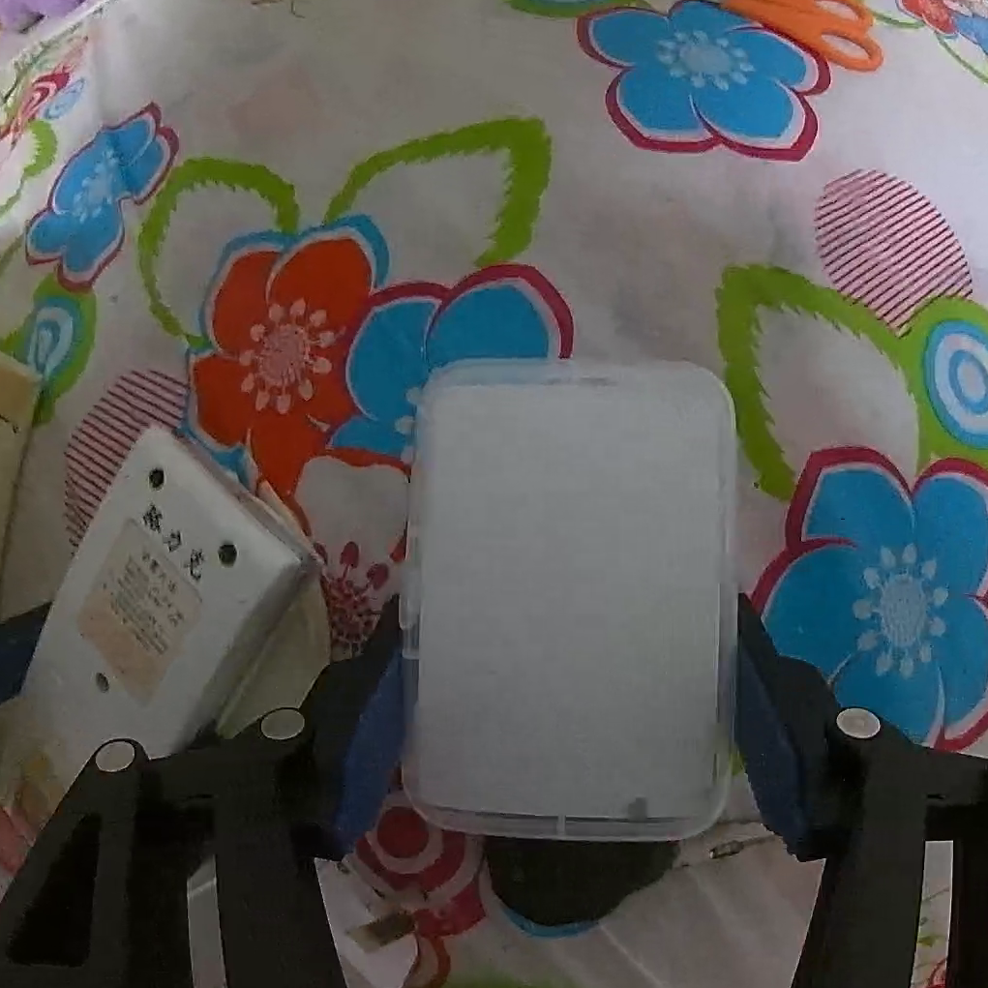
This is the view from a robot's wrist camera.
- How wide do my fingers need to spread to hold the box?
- Roughly 2.2 in.
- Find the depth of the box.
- Roughly 3.8 in.
